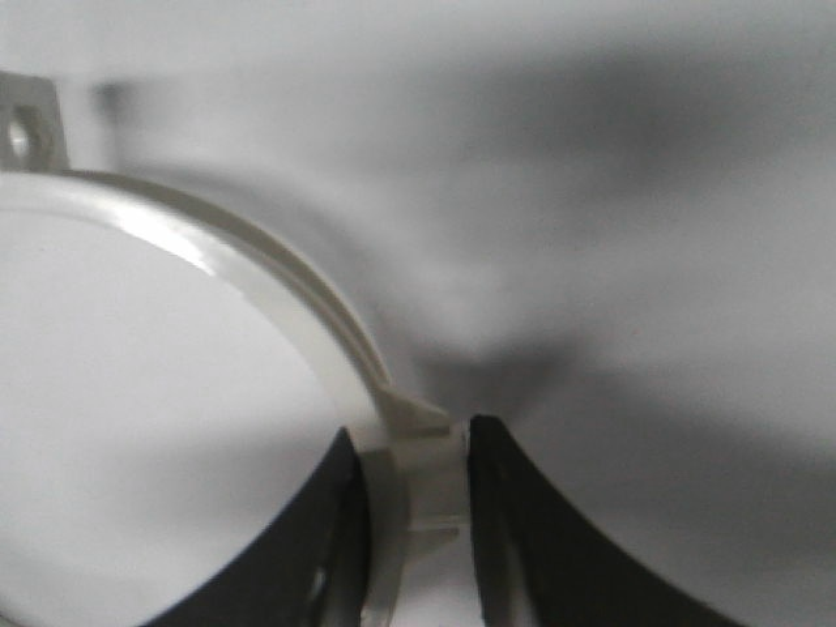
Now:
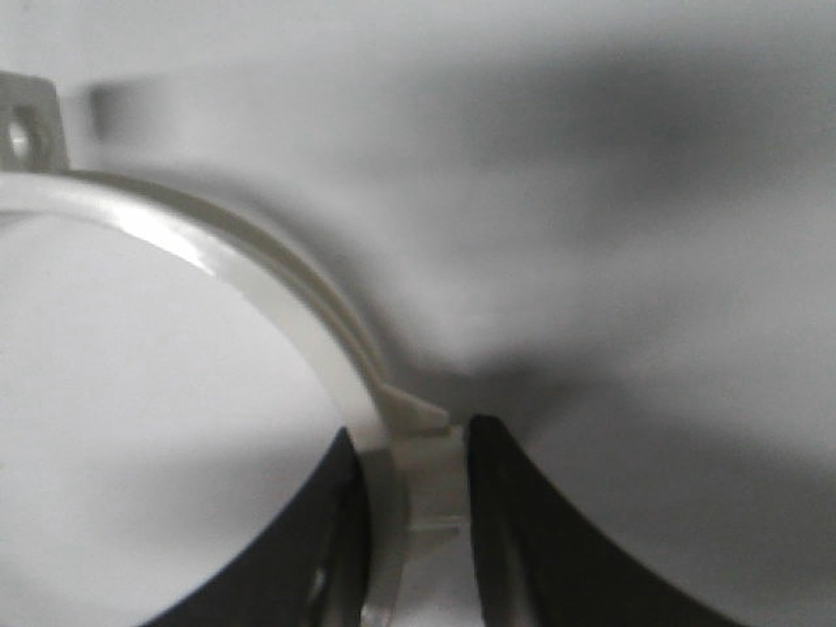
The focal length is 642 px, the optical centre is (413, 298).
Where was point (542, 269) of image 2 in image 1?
[534, 261]
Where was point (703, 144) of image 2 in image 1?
[686, 138]
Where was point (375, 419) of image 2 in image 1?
moved
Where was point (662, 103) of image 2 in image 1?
[647, 99]
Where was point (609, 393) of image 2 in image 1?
[599, 380]
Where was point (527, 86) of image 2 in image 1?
[516, 84]
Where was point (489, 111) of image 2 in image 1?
[480, 108]
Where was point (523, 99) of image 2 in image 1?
[512, 96]
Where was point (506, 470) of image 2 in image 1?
on the gripper
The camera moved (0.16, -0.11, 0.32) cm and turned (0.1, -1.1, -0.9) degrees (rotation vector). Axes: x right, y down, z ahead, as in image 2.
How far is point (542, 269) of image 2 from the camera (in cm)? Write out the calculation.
In image 1: (534, 261)
Lens distortion: small
With the camera's turn undone = (534, 261) rotated by (-0.1, 1.1, 0.9) degrees = (547, 264)
Parallax in x = 547 - 542 = 5 px, too small to triangulate
Depth by eye ≈ 11.9 cm
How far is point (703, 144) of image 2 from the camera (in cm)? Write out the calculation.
In image 1: (686, 138)
Lens distortion: small
With the camera's turn undone = (686, 138) rotated by (-0.1, 1.1, 0.9) degrees = (703, 142)
Parallax in y = 142 - 144 = -2 px, too small to triangulate
Depth by eye ≈ 11.3 cm
